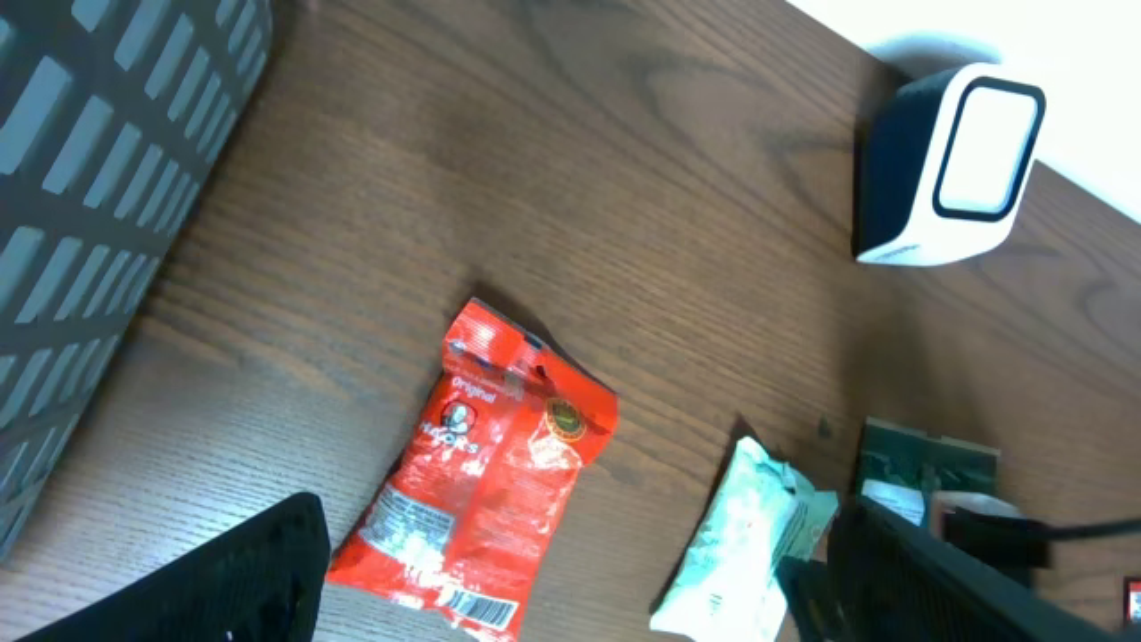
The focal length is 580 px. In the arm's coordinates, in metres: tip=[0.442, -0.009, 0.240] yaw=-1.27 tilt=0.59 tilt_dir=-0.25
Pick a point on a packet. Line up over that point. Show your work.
Packet: pixel (441, 551)
Spot straight below the gripper: (432, 401)
Offset right in the image ≈ 0.005 m
Offset up in the image ≈ -0.077 m
Image right, in the arm's axes = (cos(yaw), sin(yaw)) = (cos(-1.27), sin(-1.27)) = (0.296, -0.955)
Image up, in the arm's axes = (-sin(yaw), cos(yaw)) = (0.955, 0.296)
Move = offset right * image right + offset up * image up = 0.005 * (0.296, -0.955) + (-0.077) * (0.955, 0.296) = (-0.072, -0.028) m
New position = tip + move = (0.442, -0.009) + (-0.072, -0.028) = (0.370, -0.037) m
Length of the move = sqrt((-0.072)^2 + (-0.028)^2) = 0.077 m
Already lined up (within 0.02 m)? 0.077 >= 0.02, so no
